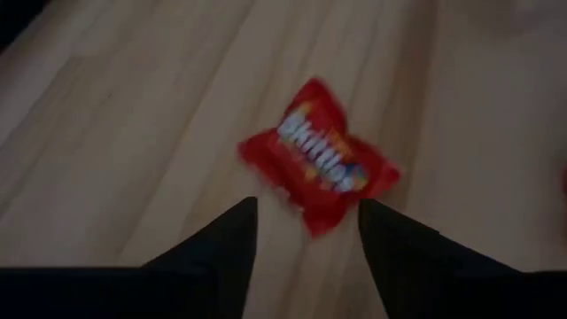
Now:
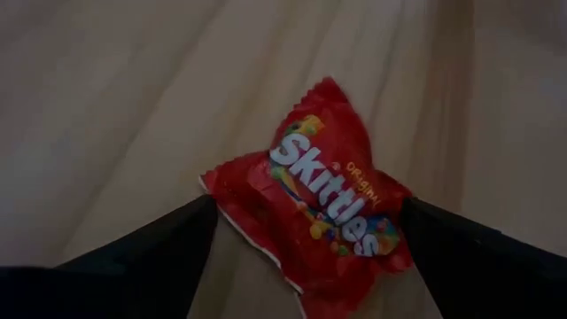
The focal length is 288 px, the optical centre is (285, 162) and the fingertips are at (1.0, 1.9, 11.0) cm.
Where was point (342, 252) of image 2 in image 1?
[328, 188]
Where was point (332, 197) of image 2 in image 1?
[319, 153]
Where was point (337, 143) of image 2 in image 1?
[322, 118]
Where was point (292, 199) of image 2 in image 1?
[293, 156]
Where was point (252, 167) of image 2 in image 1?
[267, 138]
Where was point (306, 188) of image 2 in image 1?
[301, 148]
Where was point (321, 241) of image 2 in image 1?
[313, 183]
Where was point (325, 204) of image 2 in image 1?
[314, 158]
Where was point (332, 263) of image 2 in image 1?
[322, 195]
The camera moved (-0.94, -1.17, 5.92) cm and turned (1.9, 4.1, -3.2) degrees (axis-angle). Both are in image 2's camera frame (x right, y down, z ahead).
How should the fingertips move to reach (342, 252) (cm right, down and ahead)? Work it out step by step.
In image 1: (328, 188)
Lens distortion: small
With the camera's turn undone = (328, 188) rotated by (-1.9, -4.1, 3.2) degrees = (305, 199)
Disparity in y = 199 − 252 = -53 px
Pixels from centre = 199 − 162 = 37 px
Depth = (focal length × move down − pixels from centre × move ahead) / disparity = (288 × (-1.17) − 37 × 5.92) / (-53) = (-336.96 − 219.04) / (-53) = -556 / (-53) = 10.5 cm
Right of the camera = (x − centre x) × depth / focal length = (342 − 285) × 10.5 / 288 = 2.1 cm
Down from the camera = (y − centre y) × depth / focal length = (252 − 162) × 10.5 / 288 = 3.3 cm
From the fingertips = (right, down, depth) − fingertips = (2.1, 3.3, 10.5) − (1.0, 1.9, 11.0) = (1.1, 1.4, -0.5) cm
Is that point where the fingertips would close? maybe
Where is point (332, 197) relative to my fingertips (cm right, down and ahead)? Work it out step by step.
In image 1: (319, 153)
Lens distortion: small
With the camera's turn undone = (319, 153) rotated by (-1.9, -4.1, 3.2) degrees = (298, 164)
Disparity in x = 298 − 332 = -34 px
Pixels from centre = 298 − 285 = 13 px
Depth = (focal length × move right − pixels from centre × move ahead) / disparity = (288 × (-0.94) − 13 × 5.92) / (-34) = (-270.72 − 76.96) / (-34) = -347.68 / (-34) = 10.2 cm
Right of the camera = (x − centre x) × depth / focal length = (332 − 285) × 10.2 / 288 = 1.7 cm
Down from the camera = (y − centre y) × depth / focal length = (197 − 162) × 10.2 / 288 = 1.2 cm
From the fingertips = (right, down, depth) − fingertips = (1.7, 1.2, 10.2) − (1.0, 1.9, 11.0) = (0.7, -0.7, -0.8) cm
Is that point where the fingertips would close? yes
